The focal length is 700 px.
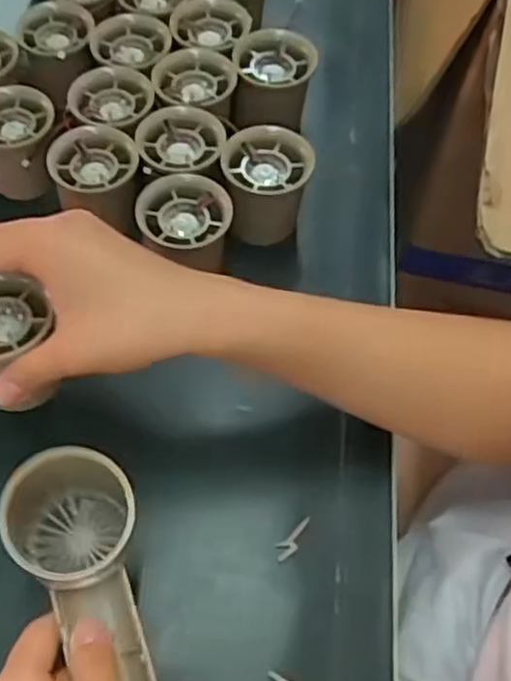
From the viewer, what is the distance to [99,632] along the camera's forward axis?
277mm

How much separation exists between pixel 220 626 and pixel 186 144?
0.984 ft

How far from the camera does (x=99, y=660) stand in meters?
0.259

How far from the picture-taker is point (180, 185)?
441 mm

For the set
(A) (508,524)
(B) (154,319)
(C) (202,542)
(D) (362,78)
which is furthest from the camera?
(D) (362,78)

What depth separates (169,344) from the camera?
312 millimetres

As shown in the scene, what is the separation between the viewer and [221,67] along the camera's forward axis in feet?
1.644

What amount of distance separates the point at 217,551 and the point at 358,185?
0.277 m

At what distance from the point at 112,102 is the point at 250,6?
0.137m

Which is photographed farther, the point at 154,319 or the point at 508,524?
the point at 508,524

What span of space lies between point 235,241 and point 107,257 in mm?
180

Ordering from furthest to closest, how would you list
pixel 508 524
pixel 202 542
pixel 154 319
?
pixel 508 524 → pixel 202 542 → pixel 154 319

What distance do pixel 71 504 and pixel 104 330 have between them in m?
0.096

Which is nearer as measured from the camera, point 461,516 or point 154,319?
point 154,319

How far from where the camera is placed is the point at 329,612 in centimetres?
35.7

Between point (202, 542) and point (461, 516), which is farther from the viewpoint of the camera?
point (461, 516)

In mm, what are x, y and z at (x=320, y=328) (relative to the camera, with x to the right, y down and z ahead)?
(28, -4, 337)

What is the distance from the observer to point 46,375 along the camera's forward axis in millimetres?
311

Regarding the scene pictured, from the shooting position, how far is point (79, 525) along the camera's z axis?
331 millimetres

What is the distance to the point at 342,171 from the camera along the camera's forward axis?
0.519 meters

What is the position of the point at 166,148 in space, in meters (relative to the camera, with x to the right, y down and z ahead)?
(-0.061, -0.124, 0.467)

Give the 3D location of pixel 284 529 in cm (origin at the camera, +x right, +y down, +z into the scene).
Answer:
(1.4, 10.5, 38.4)

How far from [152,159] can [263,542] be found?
0.824ft
